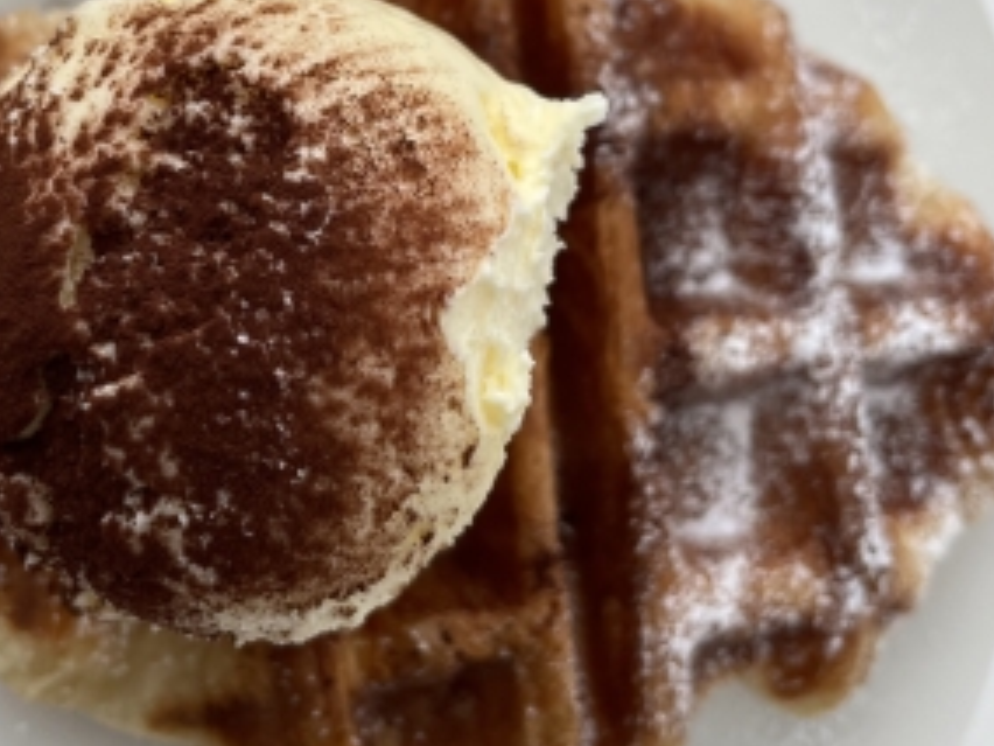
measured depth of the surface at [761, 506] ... 0.32 m
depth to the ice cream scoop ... 0.26 m
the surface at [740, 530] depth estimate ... 0.32 m
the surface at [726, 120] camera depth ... 0.32 m
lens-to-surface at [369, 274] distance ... 0.26 m
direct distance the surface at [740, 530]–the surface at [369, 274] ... 0.08 m
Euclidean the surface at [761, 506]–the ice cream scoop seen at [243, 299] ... 0.09 m
